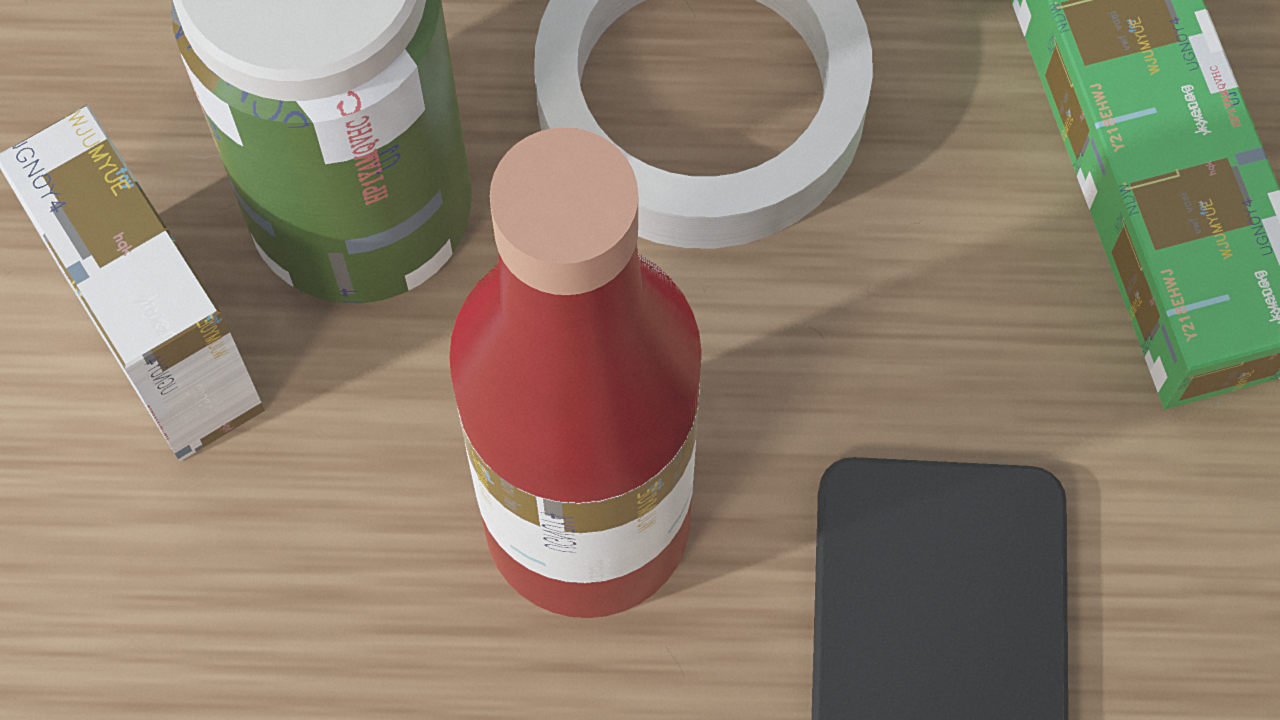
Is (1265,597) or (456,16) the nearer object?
(1265,597)

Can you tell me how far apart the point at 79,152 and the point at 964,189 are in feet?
0.870

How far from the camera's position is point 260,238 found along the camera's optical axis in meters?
0.704

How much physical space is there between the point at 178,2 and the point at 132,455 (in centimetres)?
16.8

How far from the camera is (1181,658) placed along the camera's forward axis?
69.2 cm

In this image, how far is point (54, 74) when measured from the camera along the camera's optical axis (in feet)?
2.479

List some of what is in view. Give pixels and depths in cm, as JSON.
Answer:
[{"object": "bottle", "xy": [577, 384], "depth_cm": 54.1}]

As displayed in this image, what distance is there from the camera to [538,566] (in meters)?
0.652

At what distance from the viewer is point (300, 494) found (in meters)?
0.709

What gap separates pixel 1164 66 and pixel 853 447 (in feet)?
0.477

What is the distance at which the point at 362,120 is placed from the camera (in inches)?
24.14

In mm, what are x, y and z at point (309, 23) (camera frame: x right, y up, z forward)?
(-81, 82, 594)

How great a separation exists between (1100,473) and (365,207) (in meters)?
0.228

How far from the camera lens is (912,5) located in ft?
2.506

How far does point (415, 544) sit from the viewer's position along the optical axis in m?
0.704

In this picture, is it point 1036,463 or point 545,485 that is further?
point 1036,463

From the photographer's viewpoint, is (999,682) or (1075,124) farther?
(1075,124)

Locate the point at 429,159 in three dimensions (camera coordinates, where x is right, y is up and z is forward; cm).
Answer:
(-5.7, 5.5, 66.1)
